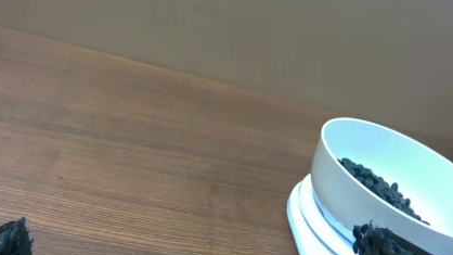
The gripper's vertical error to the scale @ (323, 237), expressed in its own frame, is 16.4 centimeters down.
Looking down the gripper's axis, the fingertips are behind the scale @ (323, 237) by 16.8 centimeters.
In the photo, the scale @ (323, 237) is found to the right of the gripper.
